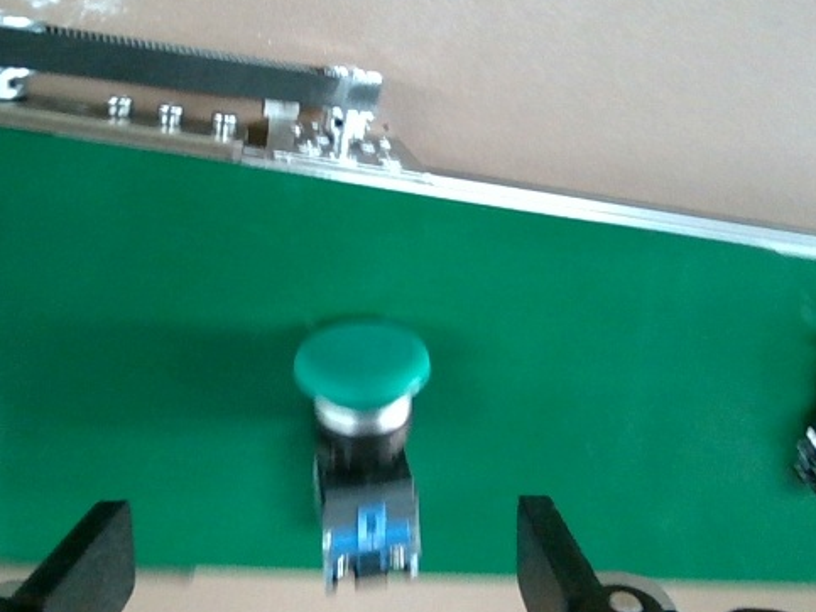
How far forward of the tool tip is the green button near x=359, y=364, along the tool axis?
~3.7 centimetres
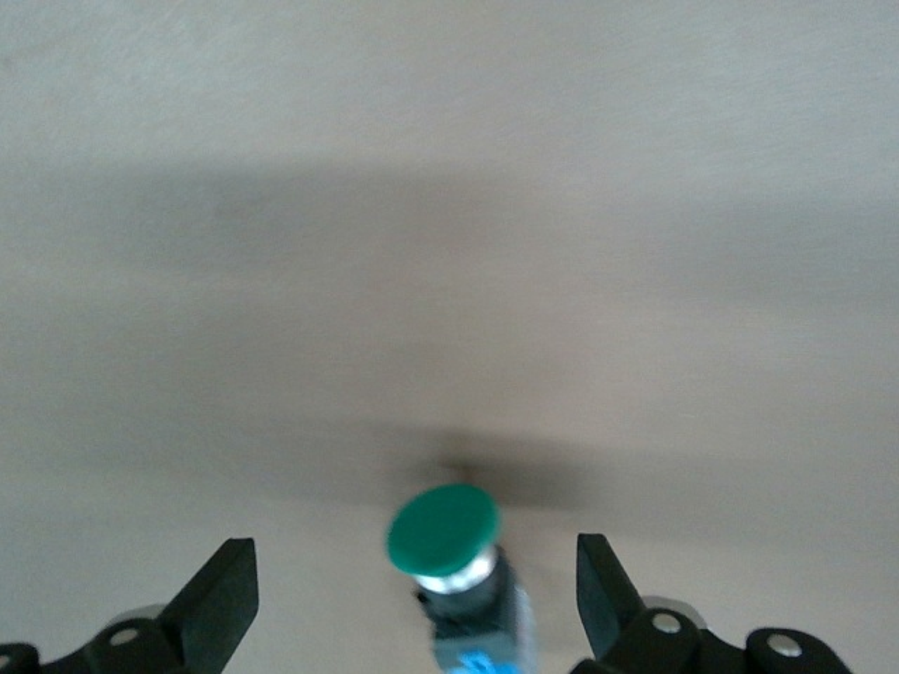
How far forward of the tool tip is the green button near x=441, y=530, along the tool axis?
~1.2 centimetres
